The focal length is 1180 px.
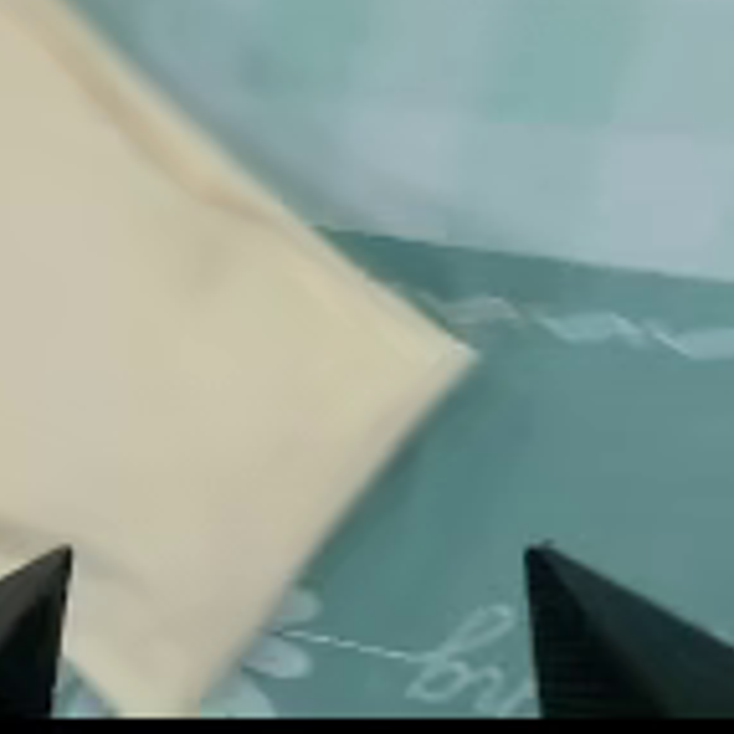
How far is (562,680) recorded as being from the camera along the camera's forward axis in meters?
0.18

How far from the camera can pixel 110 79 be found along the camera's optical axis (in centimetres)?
39.8

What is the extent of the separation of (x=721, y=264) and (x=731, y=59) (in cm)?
5.9

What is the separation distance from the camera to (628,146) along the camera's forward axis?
355 mm

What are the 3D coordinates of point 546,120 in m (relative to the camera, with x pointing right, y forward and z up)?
(0.054, 0.360, 0.075)

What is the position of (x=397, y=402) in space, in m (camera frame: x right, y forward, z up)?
(0.010, 0.385, -0.012)

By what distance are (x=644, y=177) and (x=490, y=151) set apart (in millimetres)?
47

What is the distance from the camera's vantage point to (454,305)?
37.7 centimetres

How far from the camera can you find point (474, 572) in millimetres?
390

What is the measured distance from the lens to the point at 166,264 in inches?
15.79

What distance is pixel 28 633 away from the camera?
16.7 cm

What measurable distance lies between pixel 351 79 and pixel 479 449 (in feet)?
0.41

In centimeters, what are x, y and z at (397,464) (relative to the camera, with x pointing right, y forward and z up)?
(1.0, 39.1, -3.2)

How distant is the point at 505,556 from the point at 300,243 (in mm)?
122

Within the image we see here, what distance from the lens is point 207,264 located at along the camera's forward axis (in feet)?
1.30

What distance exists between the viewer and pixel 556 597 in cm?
18.2

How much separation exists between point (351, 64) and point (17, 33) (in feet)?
0.40

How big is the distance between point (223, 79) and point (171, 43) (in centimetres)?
2.2
